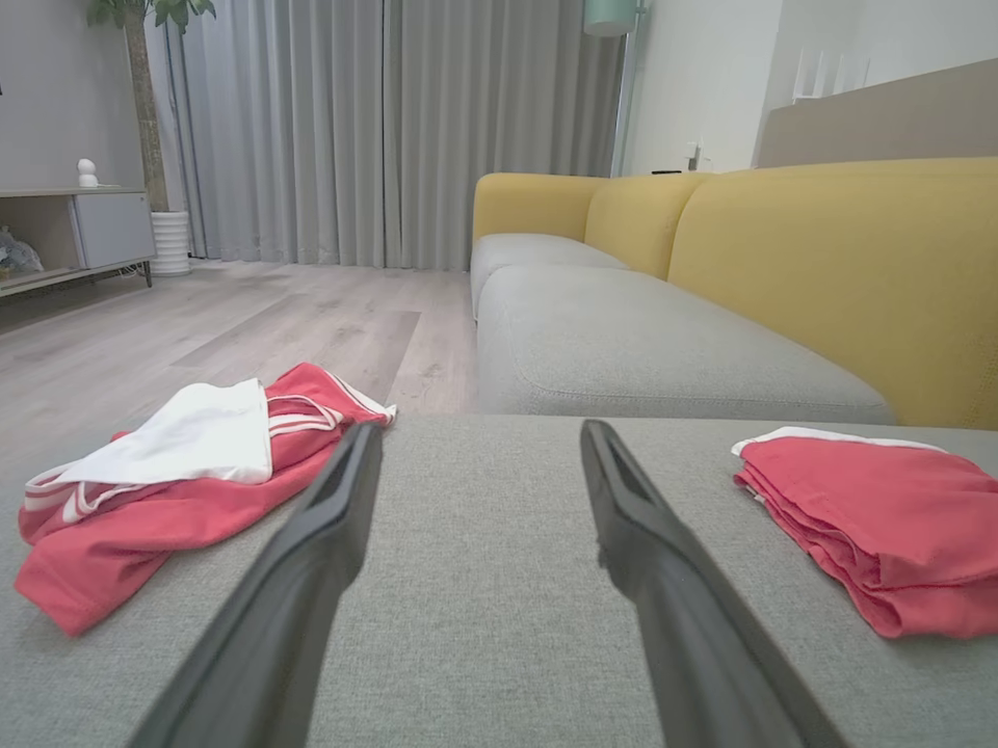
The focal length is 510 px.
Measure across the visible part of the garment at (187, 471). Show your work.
Real size: about 26.0 cm
Endpoints: (15, 582), (335, 378)
Size in pixels = sqrt((335 - 15)^2 + (582 - 378)^2) = 379 px
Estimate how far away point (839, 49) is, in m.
1.592
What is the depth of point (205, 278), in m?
2.924
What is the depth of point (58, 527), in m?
0.269
